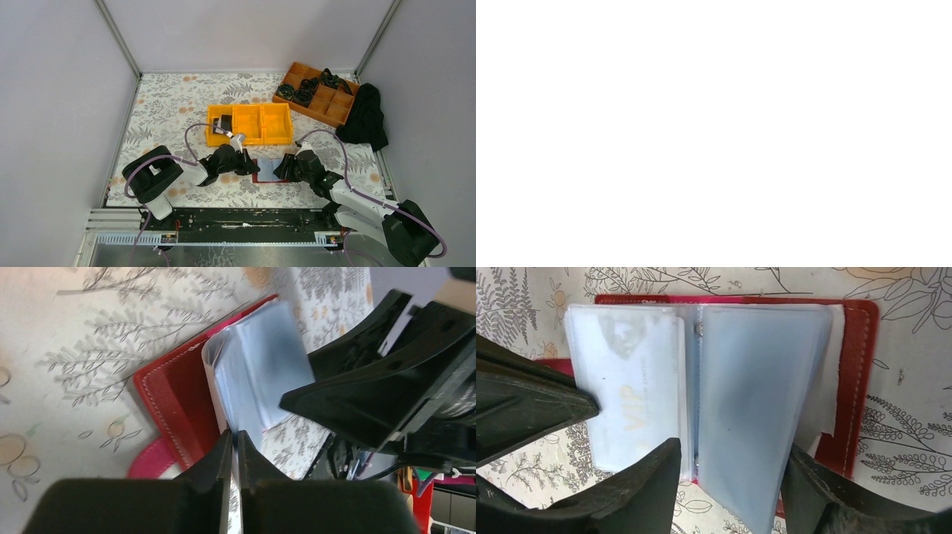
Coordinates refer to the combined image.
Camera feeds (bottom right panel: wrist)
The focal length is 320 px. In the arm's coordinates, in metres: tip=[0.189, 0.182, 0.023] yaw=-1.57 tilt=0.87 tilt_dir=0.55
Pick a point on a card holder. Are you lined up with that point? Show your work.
Card holder: pixel (857, 374)
Where the gripper would land if lowered vertically: (732, 445)
Gap right in the image ~ 0.051 m
Gap up in the image ~ 0.034 m
Image right, in the arm's axes = (cos(yaw), sin(yaw)) = (cos(-1.57), sin(-1.57)) = (0.001, -1.000)
Image up, in the arm's axes = (-sin(yaw), cos(yaw)) = (1.000, 0.001)
Move = gap right * image right + gap up * image up = 0.051 * (0.001, -1.000) + 0.034 * (1.000, 0.001) = (0.034, -0.051) m
Goal = tip + move = (0.189, 0.182) + (0.034, -0.051) = (0.223, 0.131) m
Distance to move = sqrt(0.034**2 + (-0.051)**2) = 0.061 m
Lined up (within 0.02 m)? 0.061 >= 0.02, so no
